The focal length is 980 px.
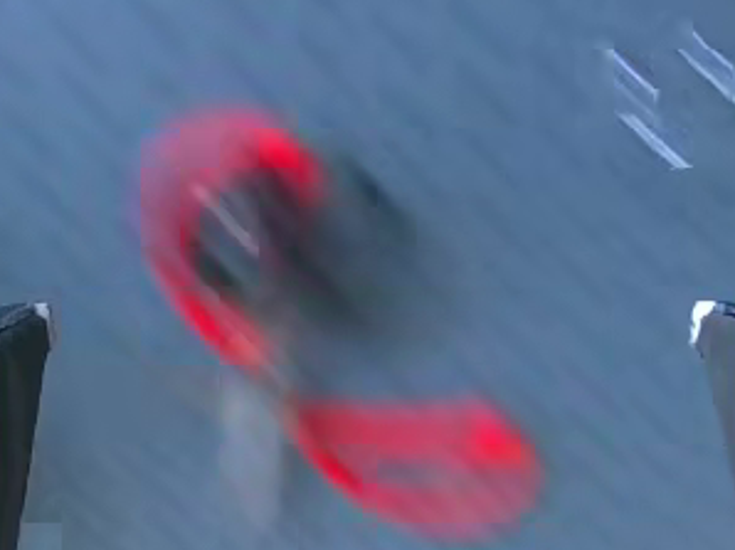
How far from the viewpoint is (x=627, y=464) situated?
0.387 metres

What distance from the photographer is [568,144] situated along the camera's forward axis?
1.037ft

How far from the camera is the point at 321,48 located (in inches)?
11.93

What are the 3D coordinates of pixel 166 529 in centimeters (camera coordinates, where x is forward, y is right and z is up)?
(38.6, -8.1, -10.2)

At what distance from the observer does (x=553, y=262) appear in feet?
1.093

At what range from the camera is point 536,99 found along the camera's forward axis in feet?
1.018

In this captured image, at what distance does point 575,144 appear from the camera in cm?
31.6

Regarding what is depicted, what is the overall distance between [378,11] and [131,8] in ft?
0.252

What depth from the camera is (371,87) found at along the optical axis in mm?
308

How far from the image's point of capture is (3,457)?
89 millimetres

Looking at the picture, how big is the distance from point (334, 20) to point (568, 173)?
0.297ft

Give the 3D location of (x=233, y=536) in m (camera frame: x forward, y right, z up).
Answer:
(0.392, -0.055, -0.106)

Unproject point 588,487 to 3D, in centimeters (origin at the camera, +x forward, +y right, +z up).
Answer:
(39.2, 8.6, -8.4)

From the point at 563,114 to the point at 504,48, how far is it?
29 millimetres

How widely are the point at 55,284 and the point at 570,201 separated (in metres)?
0.178

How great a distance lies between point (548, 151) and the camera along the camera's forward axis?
1.039 ft
